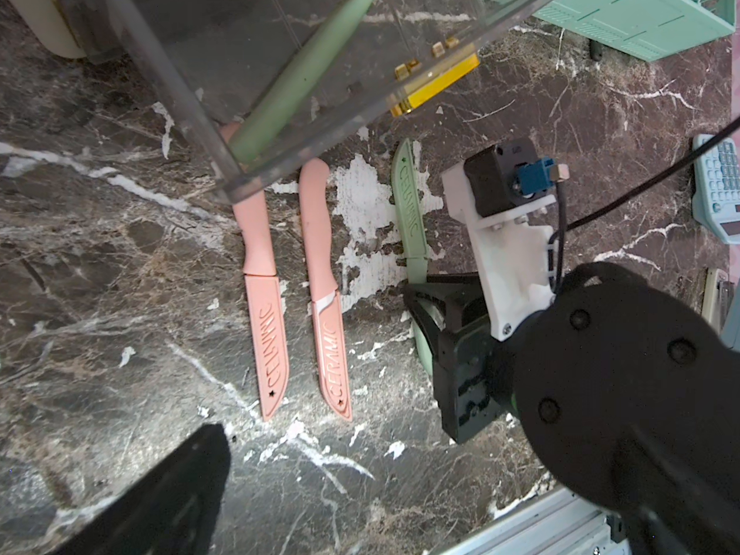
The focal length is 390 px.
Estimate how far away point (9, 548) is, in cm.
18.8
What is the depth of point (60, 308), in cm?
19.7
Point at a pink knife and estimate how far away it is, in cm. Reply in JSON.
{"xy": [312, 178], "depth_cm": 26.0}
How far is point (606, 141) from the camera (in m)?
0.441
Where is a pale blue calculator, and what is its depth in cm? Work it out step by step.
Pixel: (719, 193)
Endpoints: (706, 153), (733, 244)
Span in the image = √((733 - 706)² + (244 - 153)²) = 95 px
Real span ≈ 12.2 cm
Distance from the camera = focal length × real span / span in the image = 390 × 12.2 / 95 = 50.1 cm
